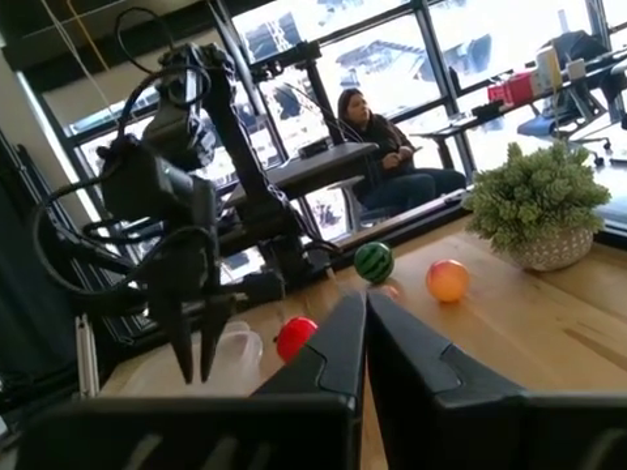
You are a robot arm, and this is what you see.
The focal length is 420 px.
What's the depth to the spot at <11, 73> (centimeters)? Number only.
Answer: 325
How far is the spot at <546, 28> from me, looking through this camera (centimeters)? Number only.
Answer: 359
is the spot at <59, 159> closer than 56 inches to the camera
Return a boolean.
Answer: False
